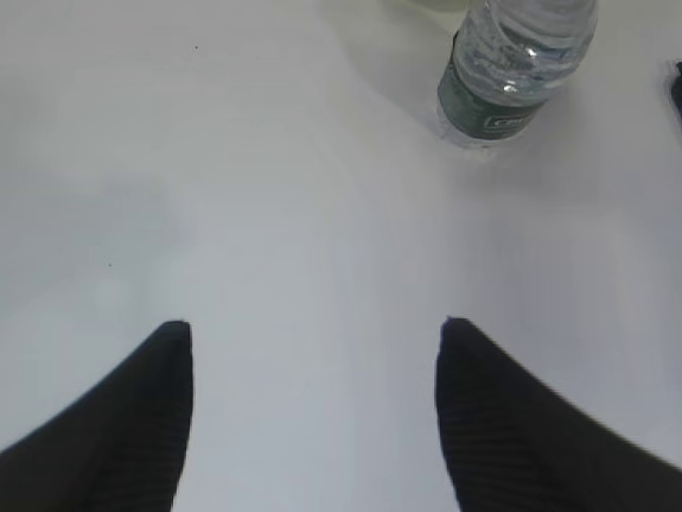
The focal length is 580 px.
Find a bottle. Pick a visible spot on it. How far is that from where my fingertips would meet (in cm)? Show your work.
Where the fingertips would meet: at (314, 361), depth ≈ 12.0 cm
Bottle: at (528, 30), depth ≈ 26.0 cm
Ahead = object depth - fingertip depth = 26.0 - 12.0 = 14.0 cm
Right of the fingertips ≈ 9.7 cm
Down from the fingertips ≈ -11.0 cm
Total distance = √(ahead² + right² + down²) = √(14.0² + 9.7² + (-11.0)²) = 20.3 cm
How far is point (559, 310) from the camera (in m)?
0.357
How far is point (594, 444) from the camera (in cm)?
7.6
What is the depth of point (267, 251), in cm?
38.2
